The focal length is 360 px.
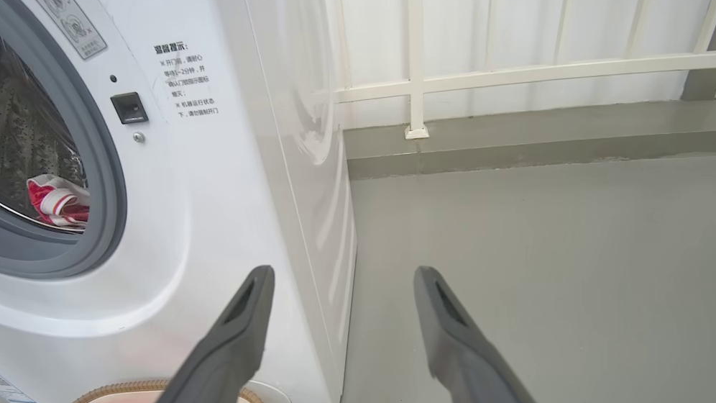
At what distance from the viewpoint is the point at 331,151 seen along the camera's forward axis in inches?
20.91

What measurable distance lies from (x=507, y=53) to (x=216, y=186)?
105.3 cm

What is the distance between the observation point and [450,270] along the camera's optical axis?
0.74 metres

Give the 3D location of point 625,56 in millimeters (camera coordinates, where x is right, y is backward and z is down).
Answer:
(757, -1051, -411)

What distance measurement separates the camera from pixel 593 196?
2.929 ft

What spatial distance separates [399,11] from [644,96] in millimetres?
822

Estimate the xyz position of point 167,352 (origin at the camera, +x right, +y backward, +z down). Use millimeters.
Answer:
(-233, -403, 184)

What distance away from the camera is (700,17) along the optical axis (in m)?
0.99

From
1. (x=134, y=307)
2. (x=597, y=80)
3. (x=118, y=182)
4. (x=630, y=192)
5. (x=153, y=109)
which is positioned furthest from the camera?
(x=597, y=80)

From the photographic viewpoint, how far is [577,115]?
3.707ft

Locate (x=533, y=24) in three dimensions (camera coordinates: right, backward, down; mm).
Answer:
(487, -1029, -491)

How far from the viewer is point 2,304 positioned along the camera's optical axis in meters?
0.40

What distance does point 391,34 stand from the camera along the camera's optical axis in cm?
105.2

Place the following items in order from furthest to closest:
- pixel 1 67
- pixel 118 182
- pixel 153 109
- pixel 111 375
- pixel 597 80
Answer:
pixel 597 80
pixel 1 67
pixel 111 375
pixel 118 182
pixel 153 109

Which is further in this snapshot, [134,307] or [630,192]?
[630,192]

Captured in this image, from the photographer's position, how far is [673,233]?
754 mm

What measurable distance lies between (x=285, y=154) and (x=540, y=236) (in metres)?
0.69

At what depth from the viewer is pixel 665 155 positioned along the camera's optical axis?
1005 millimetres

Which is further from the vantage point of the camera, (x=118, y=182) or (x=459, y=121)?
(x=459, y=121)

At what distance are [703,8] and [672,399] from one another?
105.4cm

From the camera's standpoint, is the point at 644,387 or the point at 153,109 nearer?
the point at 153,109

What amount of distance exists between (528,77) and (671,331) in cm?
73.5

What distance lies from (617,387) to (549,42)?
916mm
